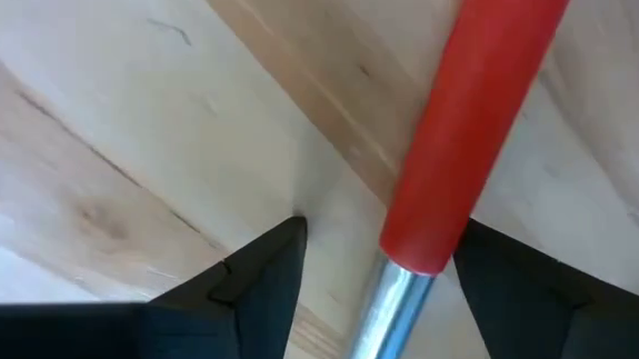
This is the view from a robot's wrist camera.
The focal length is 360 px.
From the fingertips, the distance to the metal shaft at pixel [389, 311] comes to 0.024 meters.
